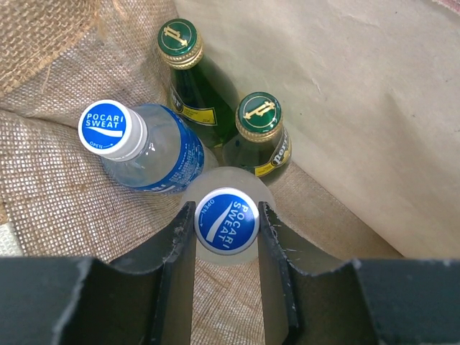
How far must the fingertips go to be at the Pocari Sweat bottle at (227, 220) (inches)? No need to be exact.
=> The Pocari Sweat bottle at (227, 220) is 1 in away.
